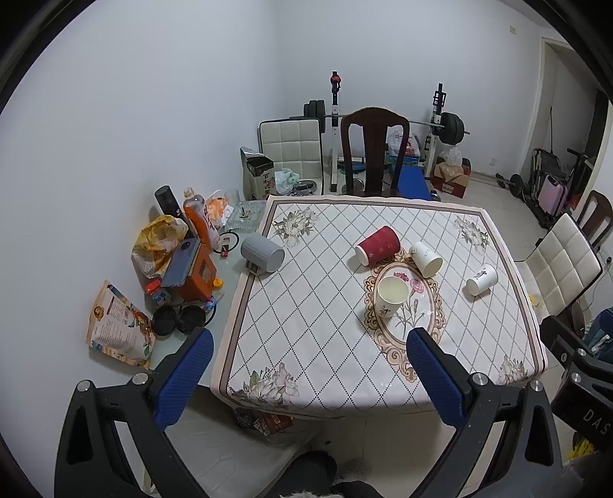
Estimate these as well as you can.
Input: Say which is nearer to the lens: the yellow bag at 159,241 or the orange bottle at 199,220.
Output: the yellow bag
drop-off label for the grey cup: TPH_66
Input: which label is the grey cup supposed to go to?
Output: The grey cup goes to TPH_66.
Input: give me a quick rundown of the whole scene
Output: A table with a patterned white cloth has several cups on it, one upright and the others lying on their sides. Bottles, bags and other clutter are packed along the left side by the wall. Behind the table there are chairs and a barbell on a rack, and black robot arms or grippers show at the bottom and right edges.
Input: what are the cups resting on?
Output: They're on a table covered with a white diamond-patterned, floral tablecloth.
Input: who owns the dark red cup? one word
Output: Unknown
